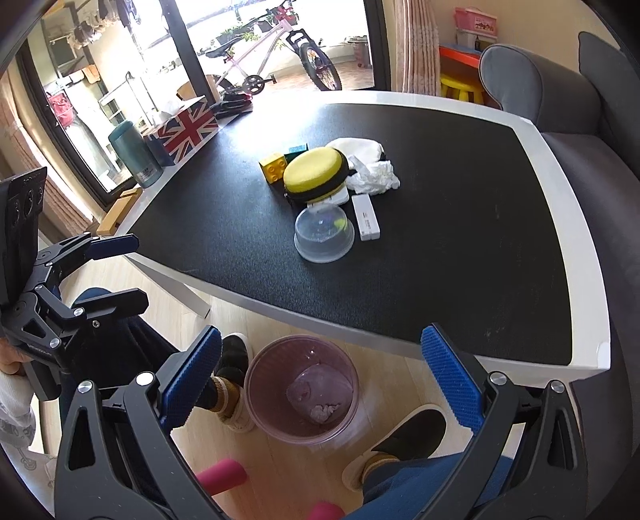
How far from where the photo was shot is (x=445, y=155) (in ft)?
0.965

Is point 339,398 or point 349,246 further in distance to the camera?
point 339,398

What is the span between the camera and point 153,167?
414 millimetres

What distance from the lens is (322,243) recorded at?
0.715 ft

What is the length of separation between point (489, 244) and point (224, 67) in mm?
1777

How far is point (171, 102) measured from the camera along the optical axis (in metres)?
0.413

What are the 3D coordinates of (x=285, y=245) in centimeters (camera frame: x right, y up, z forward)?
(-3.5, 1.4, 25.3)

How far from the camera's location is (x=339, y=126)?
38.4cm

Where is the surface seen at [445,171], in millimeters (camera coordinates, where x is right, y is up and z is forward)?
(164, 114, 275)

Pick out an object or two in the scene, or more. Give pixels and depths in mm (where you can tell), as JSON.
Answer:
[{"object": "teal bottle", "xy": [134, 160], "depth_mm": 374}, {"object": "white stick", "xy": [365, 218], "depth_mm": 240}, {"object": "yellow round case", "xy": [316, 174], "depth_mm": 244}, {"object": "clear upturned plastic cup", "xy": [324, 232]}, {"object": "black table", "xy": [460, 256], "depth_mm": 206}, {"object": "Union Jack box", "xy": [184, 130], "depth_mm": 436}]

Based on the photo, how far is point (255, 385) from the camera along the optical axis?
0.424 metres

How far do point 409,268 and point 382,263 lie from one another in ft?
0.082

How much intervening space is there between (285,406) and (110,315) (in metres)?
0.516

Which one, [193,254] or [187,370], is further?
[193,254]

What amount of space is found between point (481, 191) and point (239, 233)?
0.979 ft

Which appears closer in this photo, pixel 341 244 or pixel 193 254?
pixel 341 244

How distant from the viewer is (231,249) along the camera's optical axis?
0.266 m

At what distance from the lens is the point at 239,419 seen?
1.597 feet
